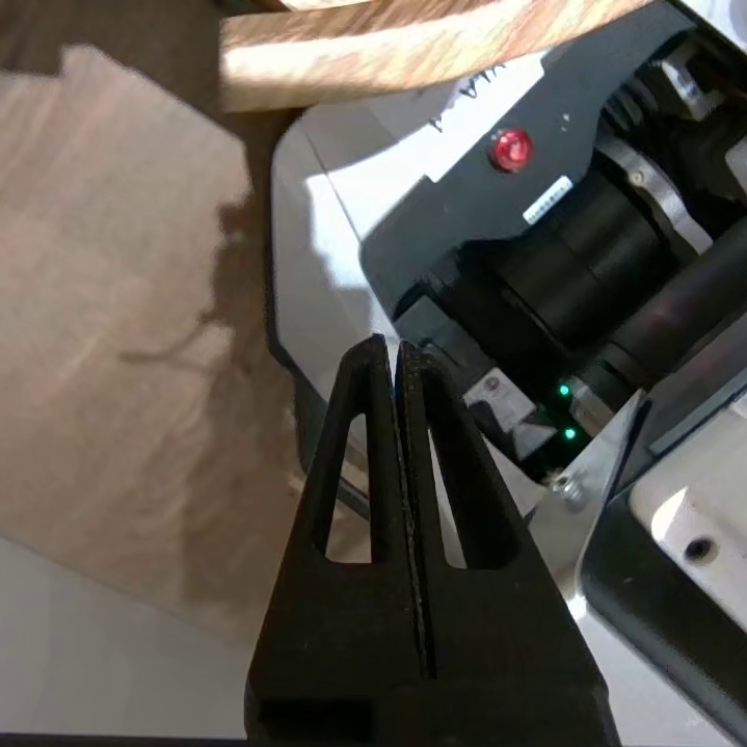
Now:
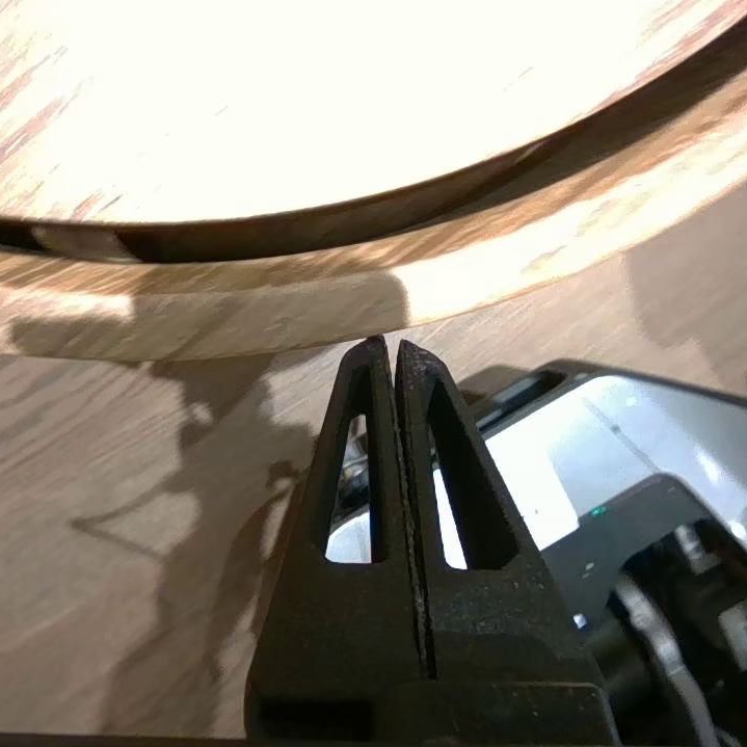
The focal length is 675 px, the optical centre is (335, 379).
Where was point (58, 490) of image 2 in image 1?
[34, 230]
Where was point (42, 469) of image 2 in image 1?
[9, 212]
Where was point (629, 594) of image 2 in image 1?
[620, 153]
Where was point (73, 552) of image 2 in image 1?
[73, 288]
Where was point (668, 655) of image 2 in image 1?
[673, 209]
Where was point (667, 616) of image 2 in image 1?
[666, 170]
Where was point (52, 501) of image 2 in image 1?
[33, 243]
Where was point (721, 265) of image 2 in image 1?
out of view
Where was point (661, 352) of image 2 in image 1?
out of view
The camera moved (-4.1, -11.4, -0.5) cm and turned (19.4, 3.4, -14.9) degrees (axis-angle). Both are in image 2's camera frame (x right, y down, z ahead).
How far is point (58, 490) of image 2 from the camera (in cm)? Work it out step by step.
In image 1: (34, 230)
Lens distortion: small
Corrected for the turn = (34, 230) rotated by (-19.4, -3.4, 14.9) degrees = (16, 381)
Parallax in y = 381 − 490 = -109 px
Pixels from centre = 381 − 379 = 2 px
Depth = (focal length × move down − pixels from centre × move ahead) ÷ parallax = (675 × (-11.4) − 2 × (-0.5)) ÷ (-109) = (-7695 − (-1)) ÷ (-109) = -7694 ÷ (-109) = 70.6 cm
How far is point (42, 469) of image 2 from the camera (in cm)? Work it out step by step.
In image 1: (9, 212)
Lens distortion: small
Corrected for the turn = (9, 212) rotated by (-19.4, -3.4, 14.9) degrees = (-1, 358)
Parallax in y = 358 − 469 = -111 px
Pixels from centre = 358 − 379 = -21 px
Depth = (focal length × move down − pixels from centre × move ahead) ÷ parallax = (675 × (-11.4) − (-21) × (-0.5)) ÷ (-111) = (-7695 − 10.5) ÷ (-111) = -7705.5 ÷ (-111) = 69.4 cm
